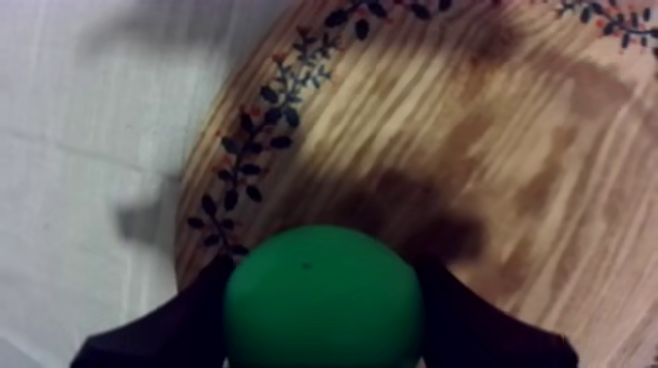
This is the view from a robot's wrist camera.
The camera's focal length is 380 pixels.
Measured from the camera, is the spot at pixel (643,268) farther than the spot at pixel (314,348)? Yes
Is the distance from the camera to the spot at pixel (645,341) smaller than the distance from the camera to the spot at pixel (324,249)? No
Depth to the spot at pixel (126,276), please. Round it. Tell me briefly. 16 centimetres or so.
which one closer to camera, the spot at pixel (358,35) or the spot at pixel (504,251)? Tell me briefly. That's the spot at pixel (358,35).
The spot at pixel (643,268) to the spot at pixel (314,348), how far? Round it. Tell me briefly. 18 centimetres or so.
